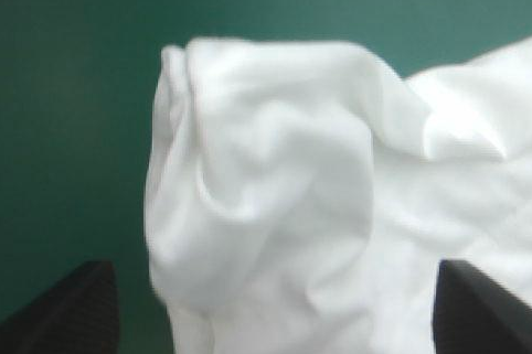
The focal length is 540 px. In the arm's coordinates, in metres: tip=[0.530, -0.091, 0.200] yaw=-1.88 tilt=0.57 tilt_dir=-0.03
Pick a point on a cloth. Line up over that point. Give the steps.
Cloth: pixel (316, 181)
Where the gripper would land: (325, 277)
Error right in the image: about -0.001 m
Error up in the image: about 0.040 m
Image right, in the arm's axes = (cos(yaw), sin(yaw)) = (cos(-1.88), sin(-1.88)) = (-0.304, -0.953)
Image up, in the arm's axes = (-sin(yaw), cos(yaw)) = (0.953, -0.304)
Move = error right * image right + error up * image up = -0.001 * (-0.304, -0.953) + 0.040 * (0.953, -0.304) = (0.038, -0.011) m
Goal = tip + move = (0.530, -0.091) + (0.038, -0.011) = (0.568, -0.102) m
Distance to move = sqrt(0.038^2 + (-0.011)^2) = 0.040 m
Lined up to begin with (within 0.02 m)? 0.040 >= 0.02, so no
